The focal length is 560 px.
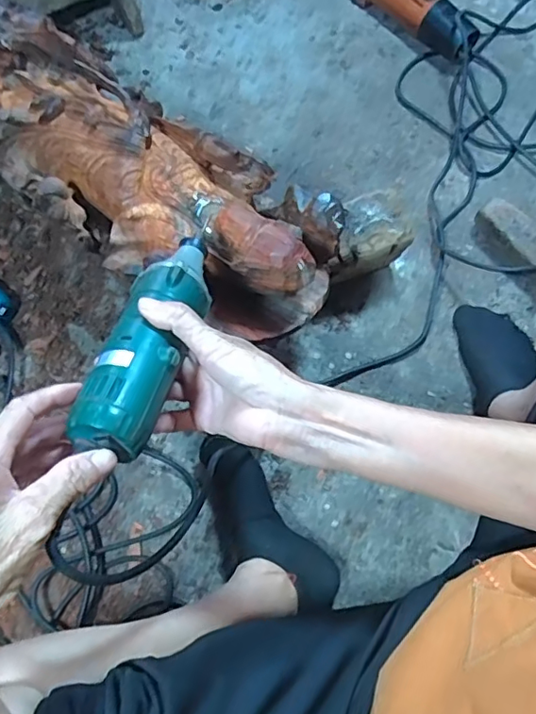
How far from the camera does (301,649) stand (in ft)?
1.370

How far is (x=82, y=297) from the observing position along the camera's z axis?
74.6 centimetres

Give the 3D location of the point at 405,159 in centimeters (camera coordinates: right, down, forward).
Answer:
(19.6, -28.1, 78.5)

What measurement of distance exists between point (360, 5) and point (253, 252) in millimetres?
598

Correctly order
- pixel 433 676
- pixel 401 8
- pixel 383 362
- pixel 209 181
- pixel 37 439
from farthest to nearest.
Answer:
pixel 401 8
pixel 383 362
pixel 209 181
pixel 37 439
pixel 433 676

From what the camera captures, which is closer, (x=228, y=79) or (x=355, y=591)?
(x=355, y=591)

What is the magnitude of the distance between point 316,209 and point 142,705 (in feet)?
1.385

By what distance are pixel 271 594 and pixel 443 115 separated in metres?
0.686

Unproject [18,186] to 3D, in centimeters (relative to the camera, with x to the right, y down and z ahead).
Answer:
(-26.2, -17.9, 58.7)

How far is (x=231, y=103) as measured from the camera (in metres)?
0.821

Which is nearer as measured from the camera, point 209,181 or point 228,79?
point 209,181

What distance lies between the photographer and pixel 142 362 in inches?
14.42

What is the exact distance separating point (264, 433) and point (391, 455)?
85mm

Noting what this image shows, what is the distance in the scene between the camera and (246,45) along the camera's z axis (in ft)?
2.809

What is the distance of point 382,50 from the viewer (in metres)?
0.841

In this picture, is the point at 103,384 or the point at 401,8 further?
the point at 401,8

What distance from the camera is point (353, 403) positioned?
37.0 centimetres

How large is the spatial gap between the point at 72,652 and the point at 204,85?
0.761m

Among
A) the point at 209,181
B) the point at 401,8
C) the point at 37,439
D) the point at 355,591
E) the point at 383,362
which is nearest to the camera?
the point at 37,439

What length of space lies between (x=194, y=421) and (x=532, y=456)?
23.6 cm

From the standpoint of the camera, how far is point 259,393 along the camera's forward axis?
0.365 metres

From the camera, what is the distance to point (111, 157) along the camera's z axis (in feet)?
1.751

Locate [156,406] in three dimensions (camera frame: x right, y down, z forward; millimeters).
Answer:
(-73, 33, 365)
